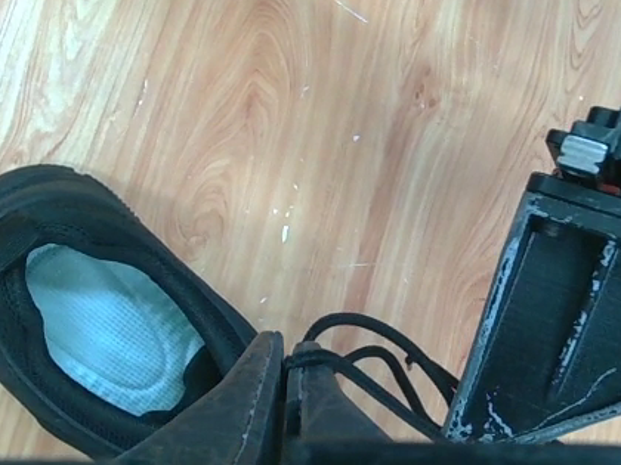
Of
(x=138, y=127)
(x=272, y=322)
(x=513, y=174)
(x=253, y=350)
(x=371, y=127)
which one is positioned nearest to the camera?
(x=253, y=350)

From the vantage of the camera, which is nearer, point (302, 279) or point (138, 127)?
point (138, 127)

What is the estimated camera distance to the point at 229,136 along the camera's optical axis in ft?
1.10

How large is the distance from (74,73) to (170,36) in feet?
0.17

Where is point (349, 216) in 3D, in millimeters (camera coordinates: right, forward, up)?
(23, 367, 9)

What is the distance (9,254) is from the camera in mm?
184

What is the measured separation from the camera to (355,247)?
14.49 inches

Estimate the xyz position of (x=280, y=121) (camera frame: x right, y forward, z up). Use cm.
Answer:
(-1.6, 34.9, 5.9)

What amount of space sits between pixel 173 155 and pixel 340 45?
11.7 cm

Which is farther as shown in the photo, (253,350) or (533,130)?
(533,130)

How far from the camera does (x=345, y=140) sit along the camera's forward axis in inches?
14.42

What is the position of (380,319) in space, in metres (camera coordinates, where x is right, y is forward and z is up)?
(0.042, 0.375, -0.052)

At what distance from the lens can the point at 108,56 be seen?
311mm

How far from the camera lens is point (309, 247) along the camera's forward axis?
356 millimetres

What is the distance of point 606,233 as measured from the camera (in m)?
0.15

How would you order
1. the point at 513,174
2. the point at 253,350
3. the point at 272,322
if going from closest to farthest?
the point at 253,350, the point at 272,322, the point at 513,174

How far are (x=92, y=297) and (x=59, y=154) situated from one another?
8.1 cm

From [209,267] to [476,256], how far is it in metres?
0.18

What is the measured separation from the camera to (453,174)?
399mm

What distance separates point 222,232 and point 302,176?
56 mm

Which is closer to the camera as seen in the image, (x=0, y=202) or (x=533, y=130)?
(x=0, y=202)

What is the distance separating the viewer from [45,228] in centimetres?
19.2
